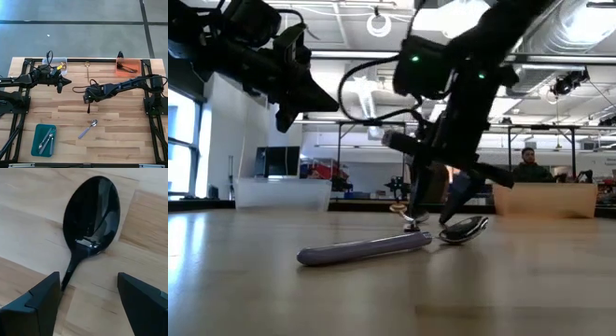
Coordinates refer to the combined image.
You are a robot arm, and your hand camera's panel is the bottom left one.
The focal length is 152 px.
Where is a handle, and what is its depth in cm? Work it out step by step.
Location: (67, 273)
Edge pixels: (63, 233), (115, 234)
Size in pixels = √((115 − 63)² + (234 − 233)²) = 52 px
Physical size ≈ 3.6 cm
Distance from the camera = focal length × physical size ÷ size in pixels = 152 × 3.6 ÷ 52 = 10.5 cm
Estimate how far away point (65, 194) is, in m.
0.115
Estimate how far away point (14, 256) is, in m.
0.129
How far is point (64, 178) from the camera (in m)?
0.114
